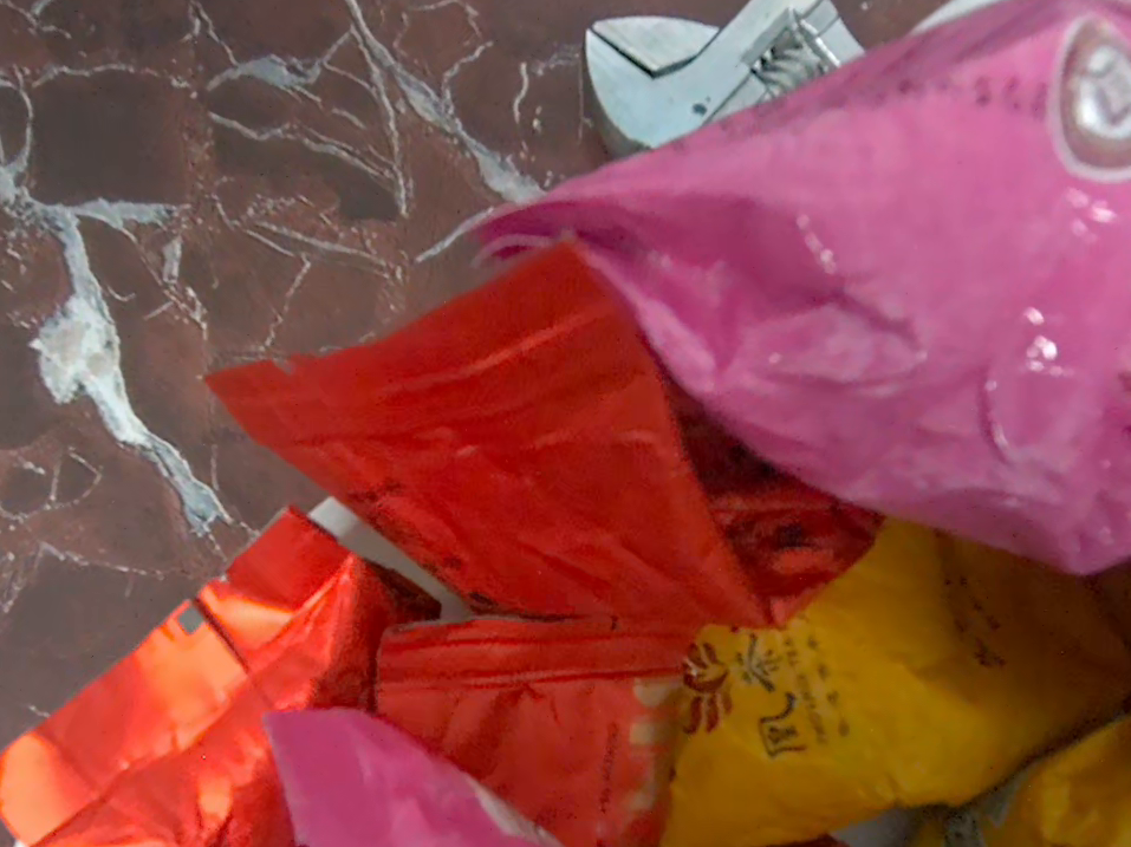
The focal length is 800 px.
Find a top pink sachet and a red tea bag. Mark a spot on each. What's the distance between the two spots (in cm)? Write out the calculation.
Top pink sachet: pixel (1057, 284), depth ≈ 8.0 cm
Red tea bag: pixel (135, 790), depth ≈ 10.3 cm
Difference across the image ≈ 11.7 cm
Depth difference = 10.3 − 8.0 = 2.3 cm
Straight-line distance = √(difference across the image² + depth difference²) = √(11.7² + 2.3²) = 11.9 cm
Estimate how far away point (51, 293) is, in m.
0.197
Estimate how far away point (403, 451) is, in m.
0.090
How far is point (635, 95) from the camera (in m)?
0.179
